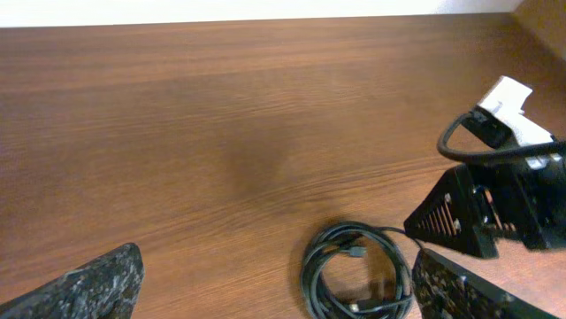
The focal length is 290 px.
The z-distance from the camera to the surface at (195, 162) is 0.409 m.
The distance between the lens and the surface at (502, 237) is 0.204 m.
The depth of the surface at (67, 204) is 0.347 m.
